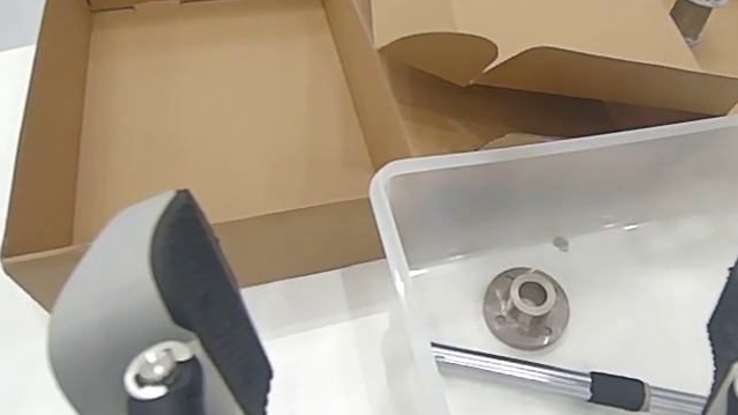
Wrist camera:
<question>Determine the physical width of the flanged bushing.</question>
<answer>~56 millimeters.</answer>
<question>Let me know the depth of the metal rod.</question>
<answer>~335 millimeters.</answer>
